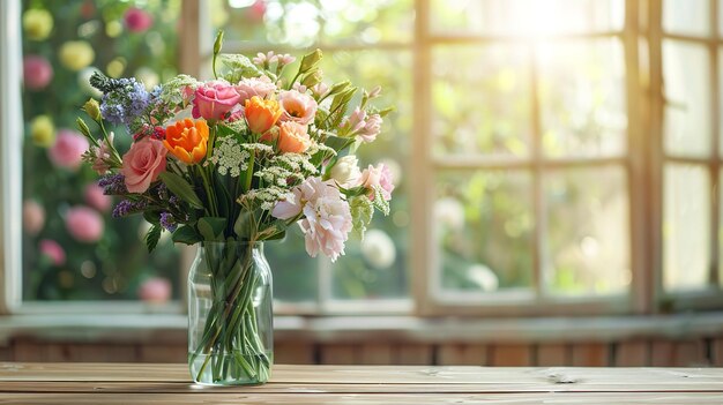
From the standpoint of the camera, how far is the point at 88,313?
3.21 metres

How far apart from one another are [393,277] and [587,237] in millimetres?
1025

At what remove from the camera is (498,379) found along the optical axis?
1888 mm

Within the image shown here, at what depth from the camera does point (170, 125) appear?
173 centimetres

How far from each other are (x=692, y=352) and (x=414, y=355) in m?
0.75

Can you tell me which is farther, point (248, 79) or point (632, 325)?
point (632, 325)

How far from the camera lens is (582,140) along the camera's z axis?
3.06 meters

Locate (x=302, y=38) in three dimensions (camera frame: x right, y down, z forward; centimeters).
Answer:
(-18, -49, 327)

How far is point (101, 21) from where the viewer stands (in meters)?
3.50

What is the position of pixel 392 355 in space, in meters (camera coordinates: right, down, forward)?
(0.08, 0.41, 2.96)

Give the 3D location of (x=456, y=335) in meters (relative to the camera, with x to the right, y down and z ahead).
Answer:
(0.25, 0.35, 2.93)

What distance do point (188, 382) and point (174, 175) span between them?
1.18ft

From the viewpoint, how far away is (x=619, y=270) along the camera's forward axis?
304cm

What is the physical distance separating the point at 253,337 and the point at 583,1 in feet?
5.57

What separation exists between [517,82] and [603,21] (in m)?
0.29

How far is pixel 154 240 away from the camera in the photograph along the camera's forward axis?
176 centimetres

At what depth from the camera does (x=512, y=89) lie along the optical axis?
10.2 ft

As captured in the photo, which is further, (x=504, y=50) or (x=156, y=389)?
(x=504, y=50)

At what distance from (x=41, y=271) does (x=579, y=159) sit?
179 centimetres

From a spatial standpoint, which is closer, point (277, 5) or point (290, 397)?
point (290, 397)

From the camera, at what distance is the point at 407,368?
2018 mm
